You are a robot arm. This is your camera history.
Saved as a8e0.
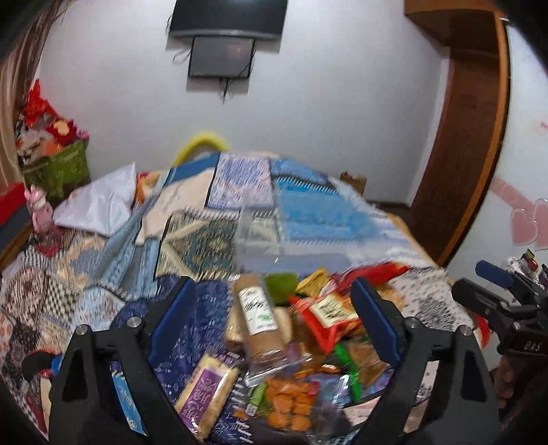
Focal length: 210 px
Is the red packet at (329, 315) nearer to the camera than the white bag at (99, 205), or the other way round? Looking at the white bag at (99, 205) and the red packet at (329, 315), the camera sits closer to the red packet.
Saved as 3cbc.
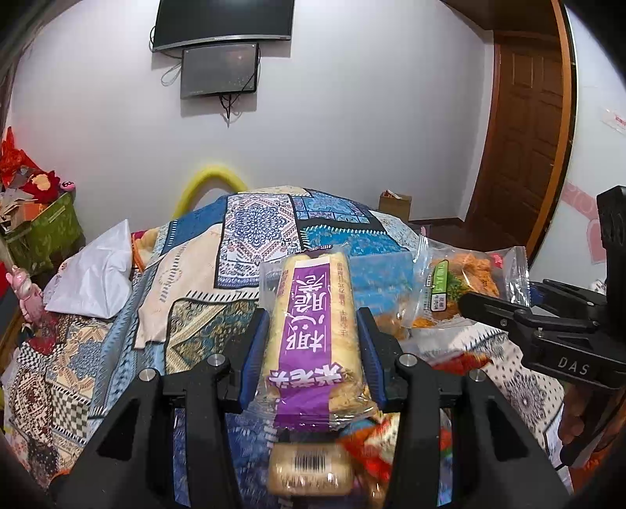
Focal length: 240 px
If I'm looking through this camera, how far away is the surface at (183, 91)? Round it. The range from the camera to the surface at (183, 91) is 34 in.
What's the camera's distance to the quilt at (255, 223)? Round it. Measured from the camera, the quilt at (255, 223) is 21 in away.
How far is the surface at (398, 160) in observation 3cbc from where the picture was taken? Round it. The z-distance from the camera to the surface at (398, 160) in observation 3cbc is 61 in.
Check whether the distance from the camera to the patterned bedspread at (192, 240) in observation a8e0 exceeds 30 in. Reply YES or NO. NO
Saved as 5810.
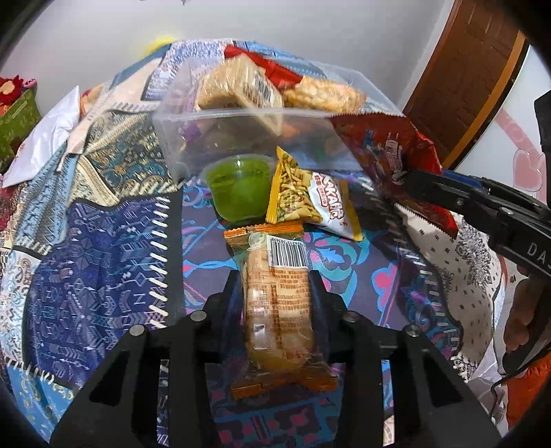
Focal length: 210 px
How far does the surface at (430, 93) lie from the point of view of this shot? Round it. In camera coordinates, the surface at (430, 93) has a depth of 51 in.
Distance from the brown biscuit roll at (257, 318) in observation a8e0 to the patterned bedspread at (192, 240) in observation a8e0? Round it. The direct distance between the patterned bedspread at (192, 240) in observation a8e0 and the brown biscuit roll at (257, 318) in observation a8e0 works out to 11 in.
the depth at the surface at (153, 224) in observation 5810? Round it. The surface at (153, 224) in observation 5810 sits 6 in from the camera.
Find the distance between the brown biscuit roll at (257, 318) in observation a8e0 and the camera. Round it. From where the picture was taken, the brown biscuit roll at (257, 318) in observation a8e0 is about 8 in away.
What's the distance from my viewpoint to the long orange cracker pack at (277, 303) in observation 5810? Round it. Seen from the camera, the long orange cracker pack at (277, 303) in observation 5810 lies at a depth of 4 in.
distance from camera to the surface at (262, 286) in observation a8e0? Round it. The camera sees the surface at (262, 286) in observation a8e0 at a depth of 9 in.
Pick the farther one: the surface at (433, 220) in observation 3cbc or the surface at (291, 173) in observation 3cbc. Out of the surface at (433, 220) in observation 3cbc and the surface at (291, 173) in observation 3cbc, the one further from the camera is the surface at (433, 220) in observation 3cbc.
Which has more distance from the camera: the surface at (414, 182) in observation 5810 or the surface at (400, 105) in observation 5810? As for the surface at (400, 105) in observation 5810 and the surface at (414, 182) in observation 5810, the farther away is the surface at (400, 105) in observation 5810.
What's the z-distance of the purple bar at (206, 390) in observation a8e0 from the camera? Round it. Looking through the camera, the purple bar at (206, 390) in observation a8e0 is about 6 in away.
